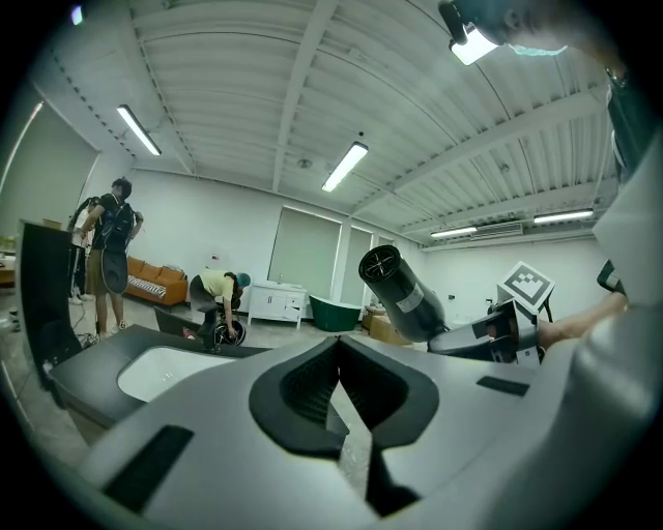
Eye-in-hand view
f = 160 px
The distance separating point (420,225) and the dryer @ (403,295) is roughly 4.35 m.
Point (308,273) is at a depth of 3.61 m.
Compared with point (362,131), point (265,194) is farther from the lens by 1.66 m.
Of point (420,225) and the dryer @ (403,295), the one farther from the camera is point (420,225).
